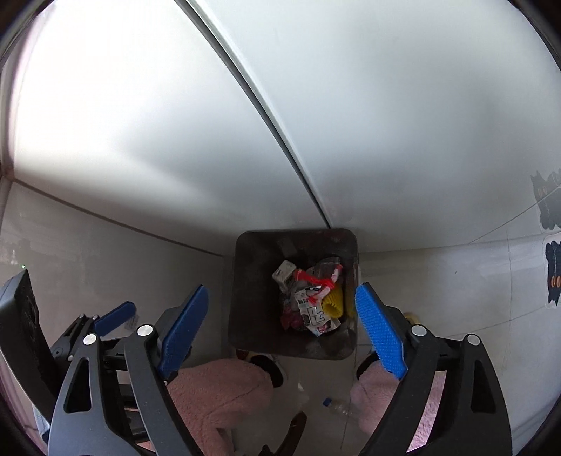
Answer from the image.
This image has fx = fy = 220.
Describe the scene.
A gripper with blue-padded fingers is held over a dark bin containing red, white and yellow rubbish. The bin stands on a pale tiled floor beside large, smooth white panels. Pink fuzzy fabric shows below the gripper's fingers.

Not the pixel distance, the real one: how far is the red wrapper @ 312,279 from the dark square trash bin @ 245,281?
15 cm.

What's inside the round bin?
The bin is square; it holds trash.

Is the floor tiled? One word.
Yes

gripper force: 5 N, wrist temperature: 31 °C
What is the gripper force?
The gripper force is 5 N.

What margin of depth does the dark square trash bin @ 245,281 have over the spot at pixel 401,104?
27 cm.

